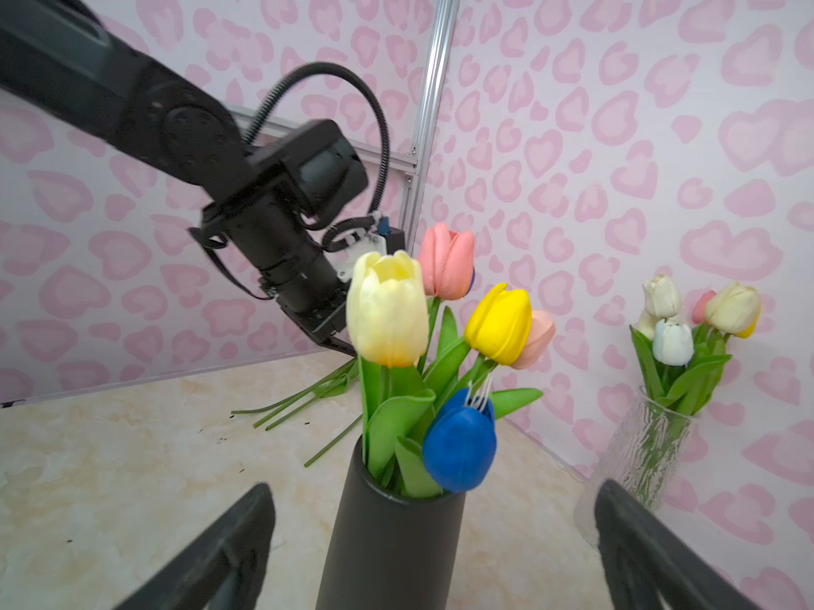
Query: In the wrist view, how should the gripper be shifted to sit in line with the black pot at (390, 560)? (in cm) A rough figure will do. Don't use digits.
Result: Left: two centimetres / down: eleven centimetres.
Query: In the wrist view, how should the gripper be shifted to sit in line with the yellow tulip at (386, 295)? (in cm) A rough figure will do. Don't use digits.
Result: Left: two centimetres / up: four centimetres.
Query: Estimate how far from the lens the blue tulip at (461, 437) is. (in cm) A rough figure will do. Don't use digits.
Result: Fourteen centimetres.
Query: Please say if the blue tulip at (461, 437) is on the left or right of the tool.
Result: Right.
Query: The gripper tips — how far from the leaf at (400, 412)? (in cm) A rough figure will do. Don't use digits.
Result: Six centimetres.
